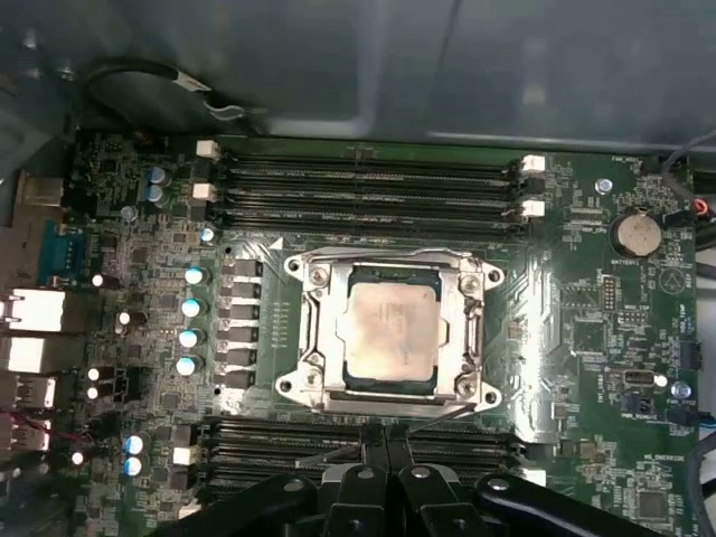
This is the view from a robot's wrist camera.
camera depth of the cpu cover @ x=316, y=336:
20.2 centimeters
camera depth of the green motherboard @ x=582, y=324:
20.6 centimeters
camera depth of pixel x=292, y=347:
20.6 centimeters
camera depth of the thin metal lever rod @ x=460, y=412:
20.0 centimeters
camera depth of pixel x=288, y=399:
20.3 centimeters
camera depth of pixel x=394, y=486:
11.5 centimeters
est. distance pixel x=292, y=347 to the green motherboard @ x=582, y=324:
13.5 centimeters
